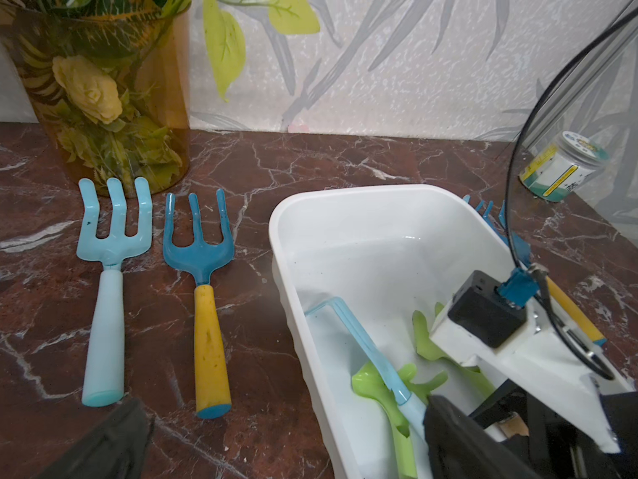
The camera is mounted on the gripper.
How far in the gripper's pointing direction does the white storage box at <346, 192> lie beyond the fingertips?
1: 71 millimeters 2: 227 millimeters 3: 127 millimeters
2

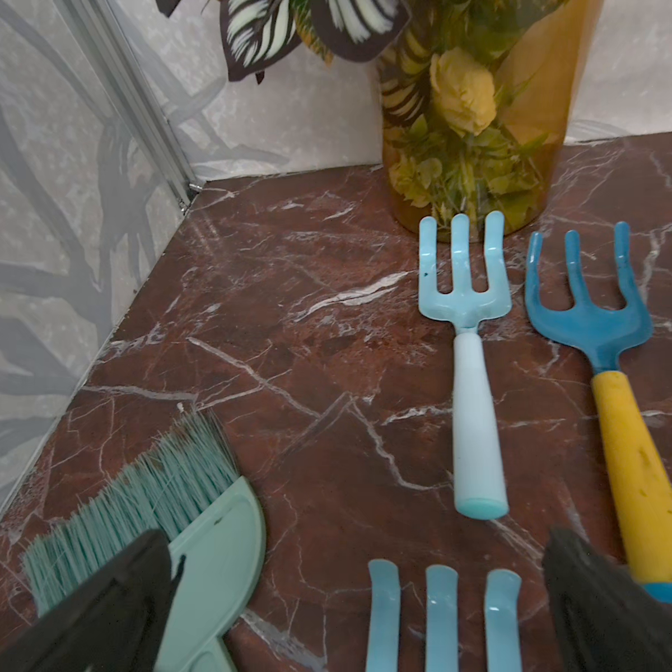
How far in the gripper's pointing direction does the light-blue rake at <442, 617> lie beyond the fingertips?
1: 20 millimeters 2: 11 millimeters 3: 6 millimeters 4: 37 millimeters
4

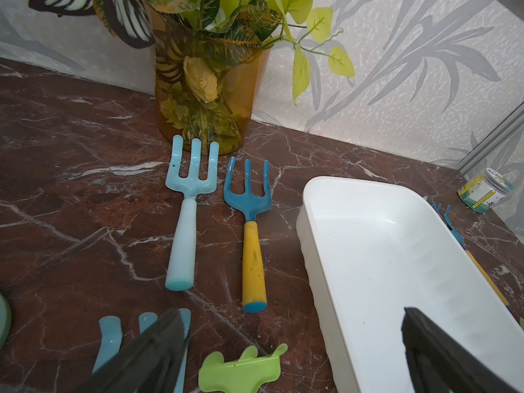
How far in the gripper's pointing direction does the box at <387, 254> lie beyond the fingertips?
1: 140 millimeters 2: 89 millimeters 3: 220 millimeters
3

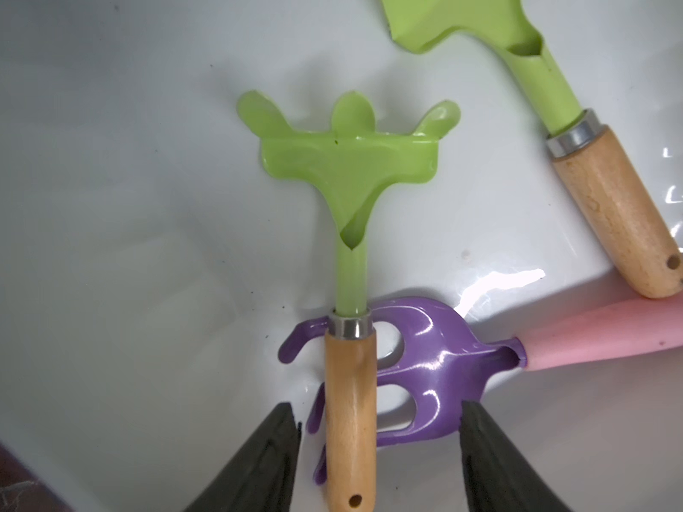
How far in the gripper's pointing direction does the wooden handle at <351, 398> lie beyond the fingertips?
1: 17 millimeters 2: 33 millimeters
1

